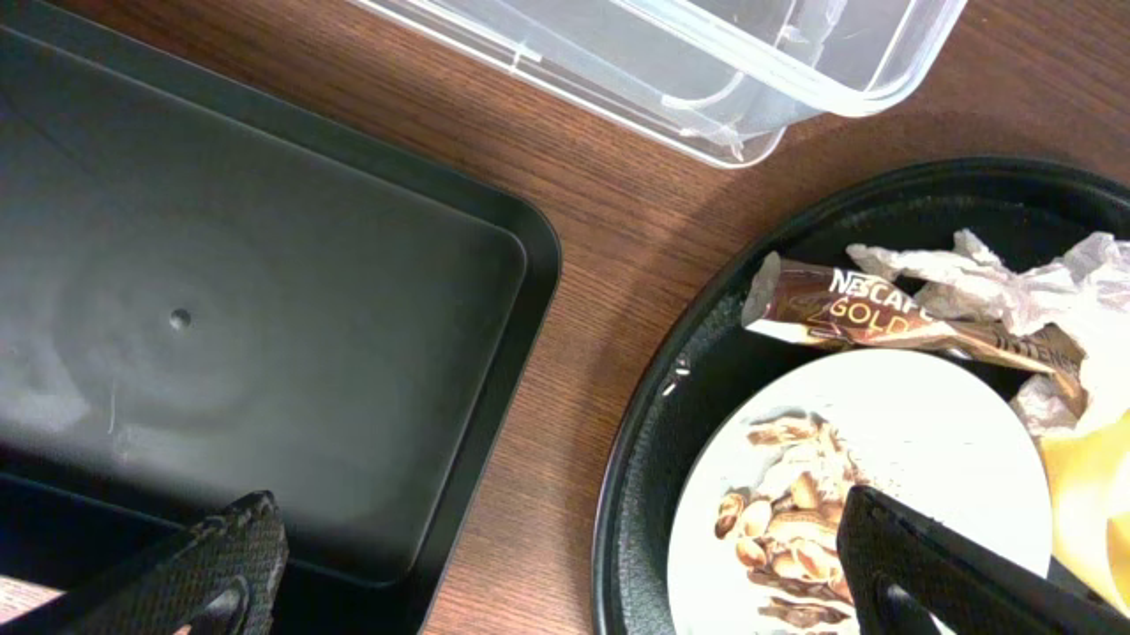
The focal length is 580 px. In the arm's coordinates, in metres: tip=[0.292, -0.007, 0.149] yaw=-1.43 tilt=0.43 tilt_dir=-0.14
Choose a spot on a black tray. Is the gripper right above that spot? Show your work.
Black tray: at (1033, 205)
Where the gripper would land: (520, 382)
Gap right in the image ≈ 0.252 m
Gap up in the image ≈ 0.084 m
Image right, in the arm's axes = (cos(yaw), sin(yaw)) = (cos(-1.43), sin(-1.43)) = (0.140, -0.990)
Image up, in the arm's axes = (-sin(yaw), cos(yaw)) = (0.990, 0.140)
Move = gap right × image right + gap up × image up = 0.252 × (0.140, -0.990) + 0.084 × (0.990, 0.140) = (0.118, -0.238) m
New position = tip + move = (0.292, -0.007) + (0.118, -0.238) = (0.410, -0.245) m
Distance to move = √(0.118² + (-0.238)²) = 0.266 m
Lined up (within 0.02 m)? 0.266 ≥ 0.02, so no
